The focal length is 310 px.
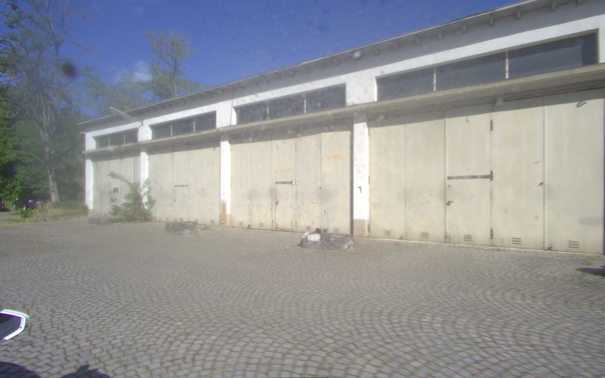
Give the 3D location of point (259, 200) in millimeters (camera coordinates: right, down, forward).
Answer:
(-1696, 226, 12040)

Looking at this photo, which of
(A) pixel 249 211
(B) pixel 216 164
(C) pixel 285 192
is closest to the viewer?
(C) pixel 285 192

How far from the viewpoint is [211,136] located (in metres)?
13.3

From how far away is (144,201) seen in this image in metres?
16.1

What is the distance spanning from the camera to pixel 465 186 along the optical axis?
26.9 ft

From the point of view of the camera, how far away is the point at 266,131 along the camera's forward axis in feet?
39.1

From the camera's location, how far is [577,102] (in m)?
6.98

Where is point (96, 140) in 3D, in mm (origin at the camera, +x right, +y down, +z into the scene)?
(-12831, -3229, 19249)

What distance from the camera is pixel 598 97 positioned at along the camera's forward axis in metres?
6.80

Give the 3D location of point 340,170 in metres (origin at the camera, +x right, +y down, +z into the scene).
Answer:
(1.24, -0.76, 10.16)

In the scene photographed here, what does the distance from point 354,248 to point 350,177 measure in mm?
3076

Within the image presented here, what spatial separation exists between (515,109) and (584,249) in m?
3.45

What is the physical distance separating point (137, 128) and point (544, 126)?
17.6 metres

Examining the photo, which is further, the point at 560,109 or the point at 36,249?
the point at 36,249

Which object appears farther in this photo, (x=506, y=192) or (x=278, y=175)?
(x=278, y=175)

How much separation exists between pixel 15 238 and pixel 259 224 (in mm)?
8093

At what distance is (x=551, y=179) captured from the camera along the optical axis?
285 inches

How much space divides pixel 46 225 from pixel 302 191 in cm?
1247

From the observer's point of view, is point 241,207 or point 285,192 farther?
point 241,207

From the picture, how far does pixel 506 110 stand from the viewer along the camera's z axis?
7701mm

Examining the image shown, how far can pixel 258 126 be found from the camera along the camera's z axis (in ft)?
38.9

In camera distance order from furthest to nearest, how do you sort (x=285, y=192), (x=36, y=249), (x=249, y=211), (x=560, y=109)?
(x=249, y=211) → (x=285, y=192) → (x=36, y=249) → (x=560, y=109)

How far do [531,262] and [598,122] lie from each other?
346cm
